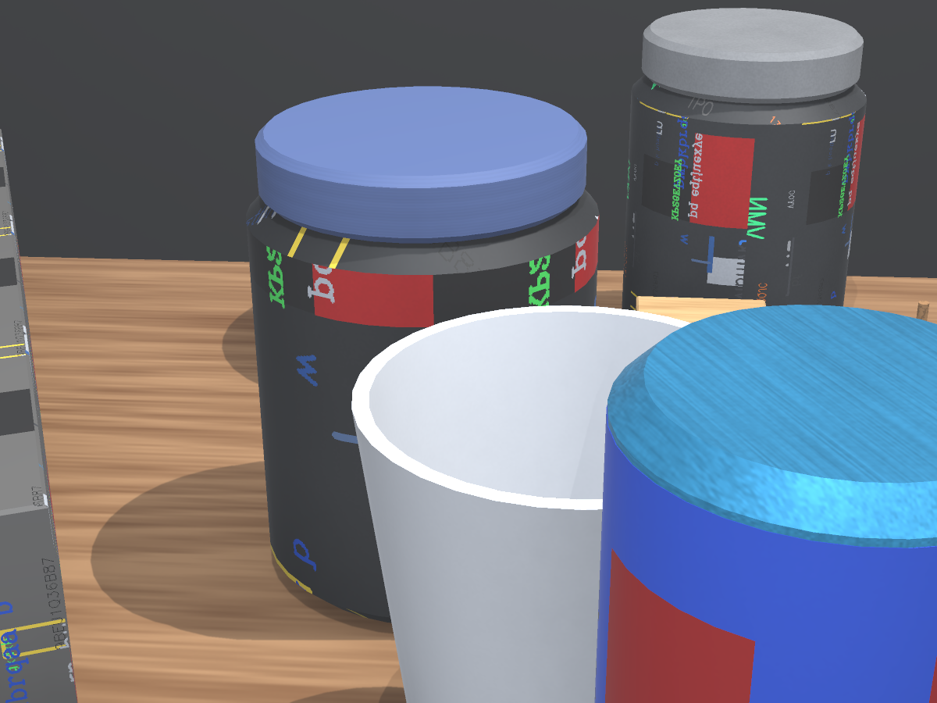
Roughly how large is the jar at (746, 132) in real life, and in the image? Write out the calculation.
Real size ~ 9.7 cm
Edges: (740, 298), (752, 9)
Size in the image = sqrt((752 - 740)**2 + (298 - 9)**2) = 289 px
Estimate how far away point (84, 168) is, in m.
0.862
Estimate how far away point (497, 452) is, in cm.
29.0
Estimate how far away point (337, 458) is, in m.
0.326
